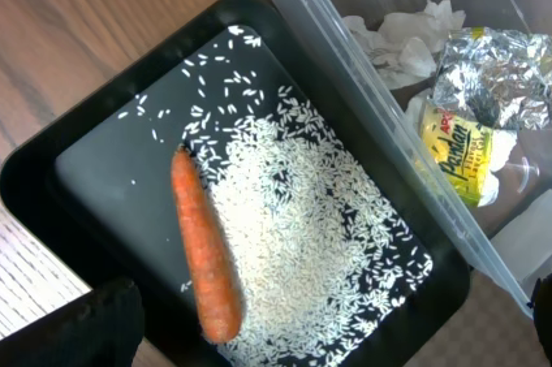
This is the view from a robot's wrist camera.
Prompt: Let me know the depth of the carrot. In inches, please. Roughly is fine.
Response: 11 inches

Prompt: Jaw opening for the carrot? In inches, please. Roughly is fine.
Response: 1 inch

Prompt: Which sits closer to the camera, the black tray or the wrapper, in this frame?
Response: The black tray

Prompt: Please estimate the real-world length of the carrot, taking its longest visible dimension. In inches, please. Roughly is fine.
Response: 5 inches

